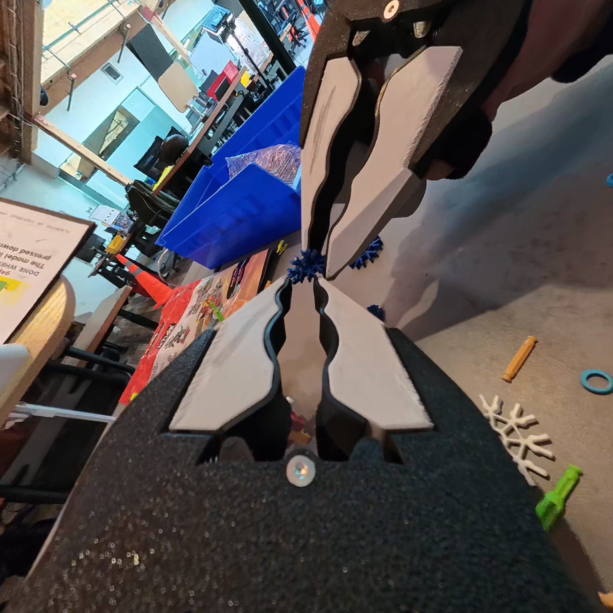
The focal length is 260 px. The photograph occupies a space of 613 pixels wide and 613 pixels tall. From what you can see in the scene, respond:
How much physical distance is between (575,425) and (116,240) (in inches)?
184.14

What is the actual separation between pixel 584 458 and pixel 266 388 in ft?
0.425

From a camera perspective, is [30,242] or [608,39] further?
[30,242]

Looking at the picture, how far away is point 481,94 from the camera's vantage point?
3.58 inches

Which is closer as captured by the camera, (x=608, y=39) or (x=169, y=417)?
(x=169, y=417)

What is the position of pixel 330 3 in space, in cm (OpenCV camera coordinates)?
(1.2, -14.6, 12.4)

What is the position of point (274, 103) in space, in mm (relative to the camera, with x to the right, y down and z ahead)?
(-50, -313, 397)

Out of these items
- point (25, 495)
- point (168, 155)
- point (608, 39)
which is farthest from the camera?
point (168, 155)

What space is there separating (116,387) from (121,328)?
3956 millimetres

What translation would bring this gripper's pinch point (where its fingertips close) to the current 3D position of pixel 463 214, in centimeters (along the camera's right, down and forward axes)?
(11.7, -5.3, 4.0)

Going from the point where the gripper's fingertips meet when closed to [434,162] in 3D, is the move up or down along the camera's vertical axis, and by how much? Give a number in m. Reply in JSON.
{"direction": "up", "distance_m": 0.049}

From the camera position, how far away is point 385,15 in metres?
0.104

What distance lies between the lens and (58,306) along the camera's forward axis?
186 mm

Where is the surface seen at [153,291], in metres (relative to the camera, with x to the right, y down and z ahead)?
(-1.851, -0.175, 3.103)

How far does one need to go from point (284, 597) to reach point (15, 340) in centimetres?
23.9

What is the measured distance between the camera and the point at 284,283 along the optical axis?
0.124 metres

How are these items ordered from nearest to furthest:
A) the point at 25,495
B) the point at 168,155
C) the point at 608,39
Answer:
1. the point at 608,39
2. the point at 25,495
3. the point at 168,155

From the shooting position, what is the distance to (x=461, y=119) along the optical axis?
0.095 m

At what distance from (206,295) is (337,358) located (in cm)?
39.5

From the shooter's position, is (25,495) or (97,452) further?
(25,495)

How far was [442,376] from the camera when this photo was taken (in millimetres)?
76

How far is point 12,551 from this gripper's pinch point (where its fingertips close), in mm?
2268

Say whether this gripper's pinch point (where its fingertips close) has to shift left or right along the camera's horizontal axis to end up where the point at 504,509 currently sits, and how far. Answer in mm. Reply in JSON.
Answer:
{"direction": "right", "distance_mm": 38}

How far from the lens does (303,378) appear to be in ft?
0.713

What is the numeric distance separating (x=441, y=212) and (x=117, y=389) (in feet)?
4.576

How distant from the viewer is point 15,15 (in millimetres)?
3411

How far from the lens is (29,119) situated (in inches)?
191.28
